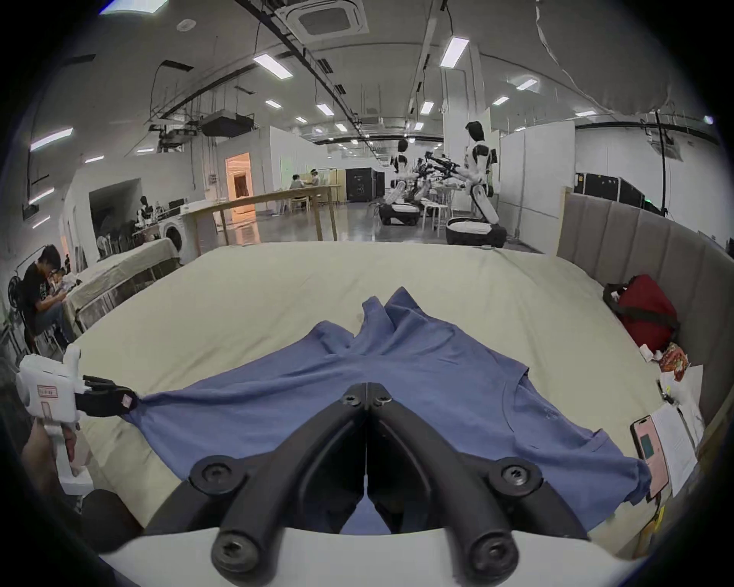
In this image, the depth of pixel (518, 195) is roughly 2.486 m.
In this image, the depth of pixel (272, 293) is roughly 0.564 m.
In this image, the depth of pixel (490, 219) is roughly 2.114 m.
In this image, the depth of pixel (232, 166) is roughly 5.724 m.
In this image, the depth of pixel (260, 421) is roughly 0.226 m.
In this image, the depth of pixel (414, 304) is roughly 0.444 m.
